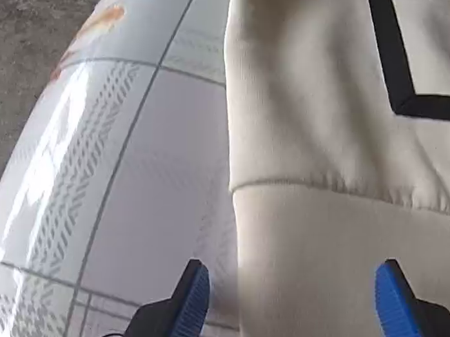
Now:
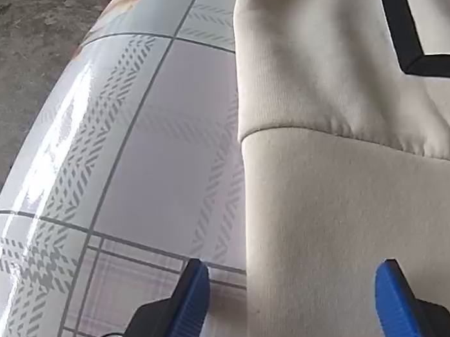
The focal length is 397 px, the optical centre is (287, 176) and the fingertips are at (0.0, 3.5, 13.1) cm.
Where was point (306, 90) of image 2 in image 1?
[300, 137]
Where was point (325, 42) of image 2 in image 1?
[319, 80]
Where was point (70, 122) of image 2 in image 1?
[51, 163]
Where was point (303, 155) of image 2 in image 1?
[298, 213]
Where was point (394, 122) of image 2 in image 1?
[385, 172]
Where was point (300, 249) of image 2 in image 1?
[293, 310]
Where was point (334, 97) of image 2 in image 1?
[328, 145]
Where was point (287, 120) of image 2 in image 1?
[283, 174]
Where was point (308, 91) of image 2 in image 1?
[302, 139]
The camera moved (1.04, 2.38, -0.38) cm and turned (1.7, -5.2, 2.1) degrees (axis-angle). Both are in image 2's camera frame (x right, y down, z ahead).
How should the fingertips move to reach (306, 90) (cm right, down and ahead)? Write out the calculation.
Same point in image 1: (300, 137)
Lens distortion: small
Without the rotation = (300, 137) rotated by (-1.7, 5.2, -2.1) degrees = (335, 148)
Shift in y = 148 − 90 = 58 px
Pixels from centre = 148 − 176 = -28 px
Depth = (focal length × move down − pixels from centre × move ahead) ÷ shift = (397 × 2.38 − (-28) × (-0.38)) ÷ 58 = (944.86 − 10.64) ÷ 58 = 934.22 ÷ 58 = 16.1 cm
Right of the camera = (x − centre x) × depth ÷ focal length = (306 − 287) × 16.1 ÷ 397 = 0.8 cm
Down from the camera = (y − centre y) × depth ÷ focal length = (90 − 176) × 16.1 ÷ 397 = -3.5 cm
From the fingertips = (right, down, depth) − fingertips = (0.8, -3.5, 16.1) − (0.0, 3.5, 13.1) = (0.8, -7.0, 3.0) cm
Between the fingers? no
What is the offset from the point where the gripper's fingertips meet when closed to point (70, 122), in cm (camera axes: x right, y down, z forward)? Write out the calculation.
Same point in image 1: (51, 163)
Lens distortion: too large to triangulate
Depth ≈ 14.6 cm
Right of the camera ≈ -9.0 cm
Down from the camera ≈ -2.2 cm
From the fingertips = (right, down, depth) − fingertips = (-9.0, -2.2, 14.6) − (0.0, 3.5, 13.1) = (-9.0, -5.7, 1.5) cm
Between the fingers? no
